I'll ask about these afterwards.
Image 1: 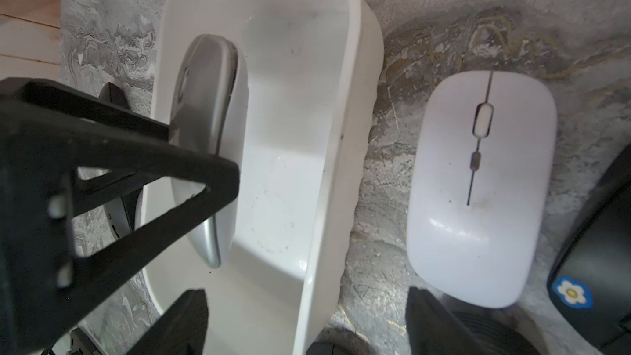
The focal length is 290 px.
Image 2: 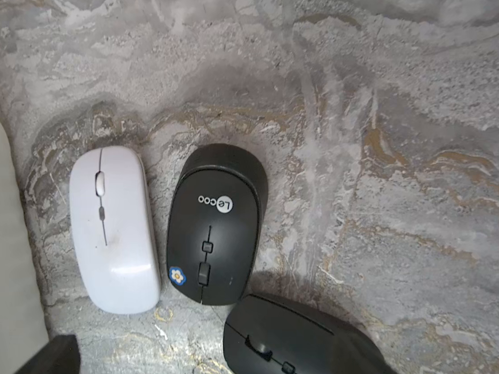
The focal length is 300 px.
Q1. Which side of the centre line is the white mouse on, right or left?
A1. Left.

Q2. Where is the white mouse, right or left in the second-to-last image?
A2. Right.

